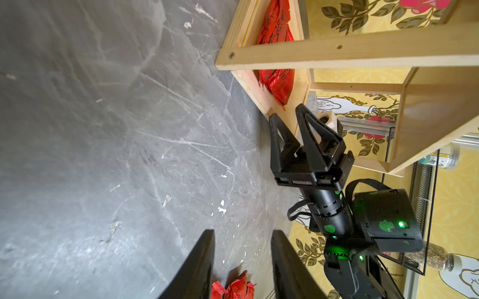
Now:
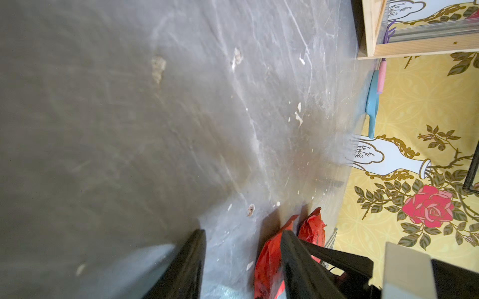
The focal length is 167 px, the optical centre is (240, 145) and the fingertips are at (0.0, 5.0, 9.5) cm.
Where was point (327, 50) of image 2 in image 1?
[249, 159]
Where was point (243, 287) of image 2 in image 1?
out of view
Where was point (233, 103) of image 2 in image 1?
[162, 223]
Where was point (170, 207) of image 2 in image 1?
out of view
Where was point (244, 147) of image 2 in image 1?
[169, 246]
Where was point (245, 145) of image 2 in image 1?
[170, 244]
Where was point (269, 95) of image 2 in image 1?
[192, 207]
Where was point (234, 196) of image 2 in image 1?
[157, 280]
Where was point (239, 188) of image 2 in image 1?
[162, 273]
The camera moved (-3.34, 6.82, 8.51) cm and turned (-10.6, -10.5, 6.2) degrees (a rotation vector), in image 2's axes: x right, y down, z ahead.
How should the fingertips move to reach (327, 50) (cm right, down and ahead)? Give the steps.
Same point in image 1: (249, 159)
Lens distortion: small, but non-square pixels can throw off triangulation
Depth by eye ≈ 19.2 cm
Right of the camera ≈ 10.0 cm
Down from the camera ≈ -10.2 cm
Offset = (right, down, depth) − fingertips = (10.0, -10.2, 19.2) − (0.0, 5.0, 9.5) = (10.0, -15.2, 9.7) cm
Is that point where the fingertips would close? no
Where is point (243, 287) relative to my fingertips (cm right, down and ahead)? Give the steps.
Same point in image 1: out of view, so can't triangulate
Depth by eye ≈ 15.7 cm
Right of the camera ≈ 0.2 cm
Down from the camera ≈ 12.6 cm
Offset = (right, down, depth) − fingertips = (0.2, 12.6, 15.7) − (0.0, 5.0, 9.5) = (0.2, 7.6, 6.2) cm
Is that point where the fingertips would close? no
